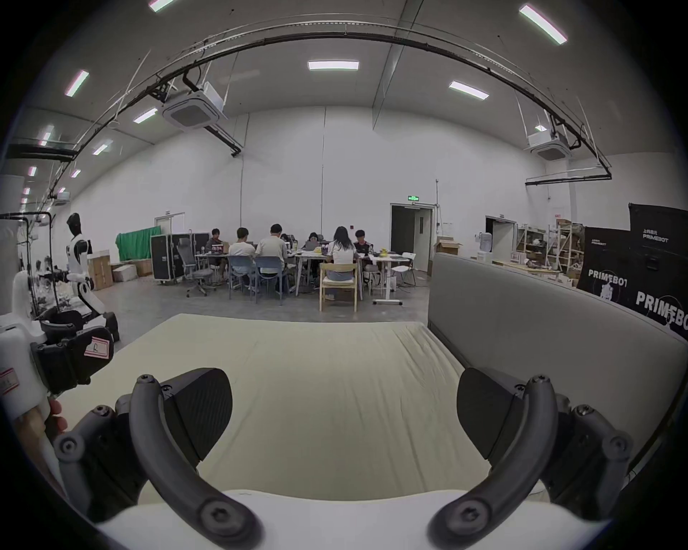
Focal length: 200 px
nearest to cam (pixel (369, 296)|pixel (326, 225)) = pixel (369, 296)
viewer distance to pixel (518, 247) = 20.1 feet
closest to lens, pixel (268, 172) or pixel (285, 337) = pixel (285, 337)
3D dist pixel (326, 225) to pixel (285, 337) = 16.3 feet
pixel (460, 140) distance from lens = 17.6 feet
camera range to pixel (464, 116) = 15.3 feet
